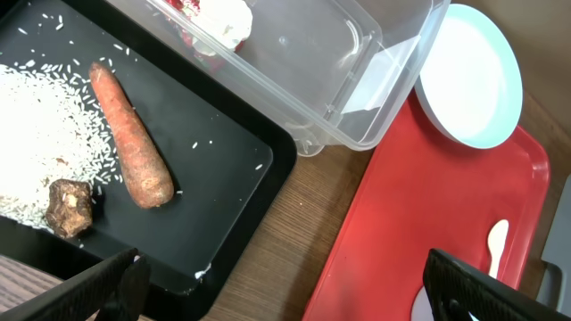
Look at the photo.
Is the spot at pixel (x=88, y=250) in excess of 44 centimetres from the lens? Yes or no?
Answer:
No.
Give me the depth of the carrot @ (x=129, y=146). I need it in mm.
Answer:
Approximately 228 millimetres.
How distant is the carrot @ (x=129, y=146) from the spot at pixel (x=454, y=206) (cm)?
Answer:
Approximately 39 centimetres.
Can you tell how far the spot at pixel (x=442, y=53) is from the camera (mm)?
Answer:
Approximately 374 millimetres.
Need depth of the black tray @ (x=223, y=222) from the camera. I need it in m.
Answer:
Approximately 0.28 metres.
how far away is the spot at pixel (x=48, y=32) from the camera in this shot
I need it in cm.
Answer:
Approximately 24 centimetres.
